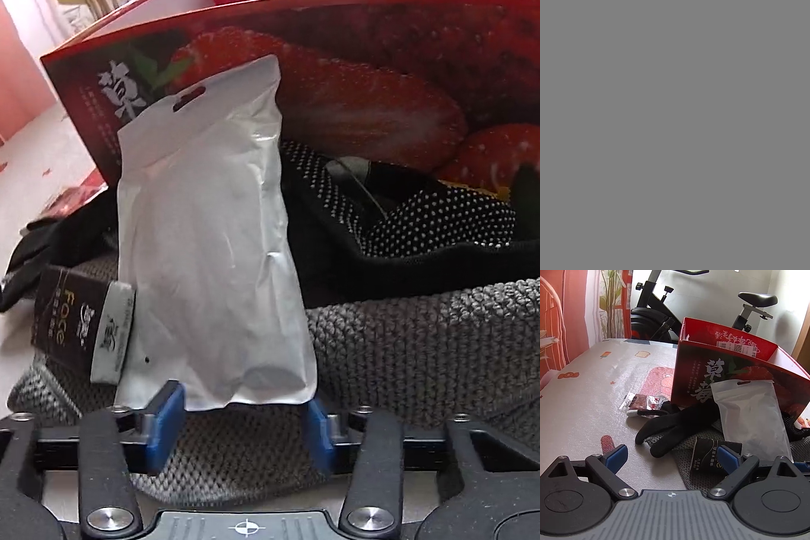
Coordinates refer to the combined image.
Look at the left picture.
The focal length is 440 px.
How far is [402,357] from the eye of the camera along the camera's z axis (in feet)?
0.443

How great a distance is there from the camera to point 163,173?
19.9 centimetres

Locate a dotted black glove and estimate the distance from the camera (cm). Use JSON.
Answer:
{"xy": [441, 220], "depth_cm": 16.9}

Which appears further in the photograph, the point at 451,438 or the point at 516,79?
the point at 516,79

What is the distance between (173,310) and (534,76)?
6.94 inches

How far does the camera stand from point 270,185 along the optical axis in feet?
0.536

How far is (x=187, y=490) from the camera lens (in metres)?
0.158

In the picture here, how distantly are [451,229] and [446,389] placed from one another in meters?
0.069

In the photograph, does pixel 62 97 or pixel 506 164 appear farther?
pixel 62 97

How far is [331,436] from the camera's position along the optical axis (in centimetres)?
9.2

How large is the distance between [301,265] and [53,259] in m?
0.156

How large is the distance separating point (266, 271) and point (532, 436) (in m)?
0.112

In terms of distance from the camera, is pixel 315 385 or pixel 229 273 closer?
pixel 315 385

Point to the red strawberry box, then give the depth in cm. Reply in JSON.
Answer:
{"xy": [381, 66], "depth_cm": 16.9}

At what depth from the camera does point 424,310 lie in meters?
0.135

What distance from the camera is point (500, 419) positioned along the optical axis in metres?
0.129

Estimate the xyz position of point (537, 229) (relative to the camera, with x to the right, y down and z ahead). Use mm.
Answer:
(137, -22, 197)

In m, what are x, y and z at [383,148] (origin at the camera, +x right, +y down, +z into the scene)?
(0.054, -0.058, 0.201)

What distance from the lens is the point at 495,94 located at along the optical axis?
0.157m

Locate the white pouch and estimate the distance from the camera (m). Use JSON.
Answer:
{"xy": [212, 250], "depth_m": 0.168}
